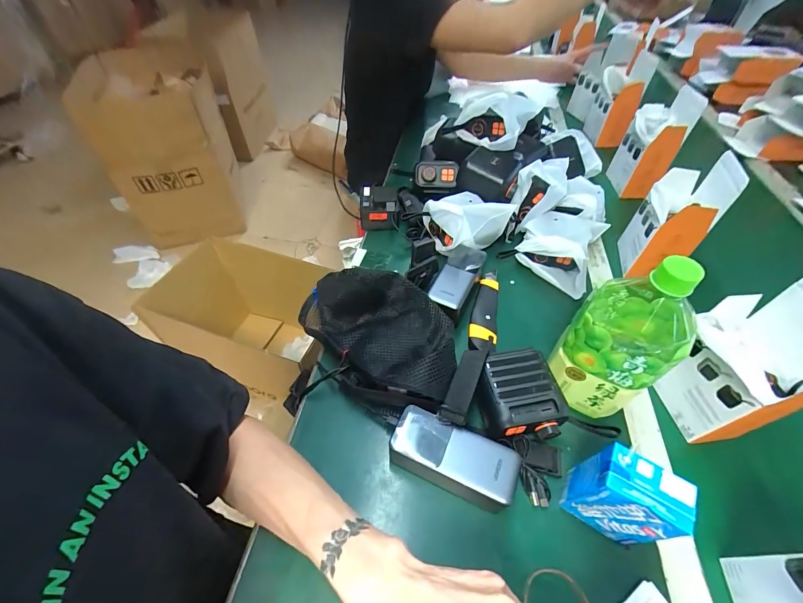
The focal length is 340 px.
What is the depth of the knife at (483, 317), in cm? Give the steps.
Opposite edges: (487, 273), (484, 351)
True size across the view ≈ 11.8 cm
Apparent size = √((487 - 484)² + (351 - 273)²) = 78 px
Distance = focal length · true size / apparent size = 340 · 11.8 / 78 = 51.4 cm
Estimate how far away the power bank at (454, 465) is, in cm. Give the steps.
Opposite edges: (393, 432), (516, 488)
True size across the view ≈ 14.6 cm
Apparent size = √((516 - 393)² + (488 - 432)²) = 135 px
Distance = focal length · true size / apparent size = 340 · 14.6 / 135 = 36.8 cm
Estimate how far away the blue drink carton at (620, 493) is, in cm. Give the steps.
Opposite edges: (572, 468), (692, 535)
True size across the view ≈ 12.7 cm
Apparent size = √((692 - 572)² + (535 - 468)²) = 137 px
Distance = focal length · true size / apparent size = 340 · 12.7 / 137 = 31.5 cm
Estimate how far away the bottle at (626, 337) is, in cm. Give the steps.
Opposite edges: (558, 386), (705, 272)
True size across the view ≈ 19.3 cm
Apparent size = √((705 - 558)² + (386 - 272)²) = 186 px
Distance = focal length · true size / apparent size = 340 · 19.3 / 186 = 35.3 cm
